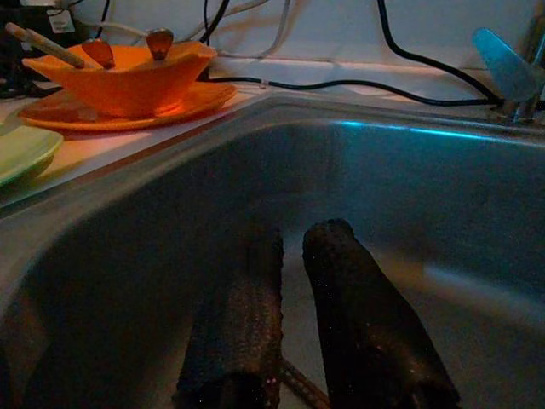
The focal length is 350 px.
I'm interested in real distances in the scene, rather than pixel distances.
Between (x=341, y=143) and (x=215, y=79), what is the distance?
0.788 feet

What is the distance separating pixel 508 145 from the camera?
0.301 metres

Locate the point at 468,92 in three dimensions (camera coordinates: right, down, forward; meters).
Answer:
(0.212, -0.118, 0.367)

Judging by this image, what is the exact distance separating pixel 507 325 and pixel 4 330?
0.401 meters

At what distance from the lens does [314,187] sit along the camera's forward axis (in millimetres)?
385

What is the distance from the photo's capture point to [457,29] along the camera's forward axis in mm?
358

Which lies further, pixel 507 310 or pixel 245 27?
pixel 245 27

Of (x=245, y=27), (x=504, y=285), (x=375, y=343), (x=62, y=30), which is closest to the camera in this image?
(x=375, y=343)

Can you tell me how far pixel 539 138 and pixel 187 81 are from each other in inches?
13.10

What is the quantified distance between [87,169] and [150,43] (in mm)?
111

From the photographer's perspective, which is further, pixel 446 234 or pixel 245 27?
pixel 245 27

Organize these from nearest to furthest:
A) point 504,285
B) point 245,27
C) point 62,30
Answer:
point 504,285
point 245,27
point 62,30

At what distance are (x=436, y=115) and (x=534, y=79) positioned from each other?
81 millimetres

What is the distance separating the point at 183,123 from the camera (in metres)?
0.349

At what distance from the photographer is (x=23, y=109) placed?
35.5 centimetres

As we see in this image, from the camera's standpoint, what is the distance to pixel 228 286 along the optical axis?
6.6 centimetres

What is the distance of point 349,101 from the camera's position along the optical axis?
0.407m

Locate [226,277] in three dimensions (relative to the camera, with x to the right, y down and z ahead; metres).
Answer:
(-0.009, 0.015, 0.070)

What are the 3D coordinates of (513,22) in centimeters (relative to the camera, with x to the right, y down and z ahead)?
(23.7, -17.6, 33.4)

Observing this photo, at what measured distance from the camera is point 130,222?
0.770 feet

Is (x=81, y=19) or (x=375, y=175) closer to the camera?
(x=375, y=175)

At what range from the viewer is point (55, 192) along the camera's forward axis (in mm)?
219

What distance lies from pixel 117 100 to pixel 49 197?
0.498 feet
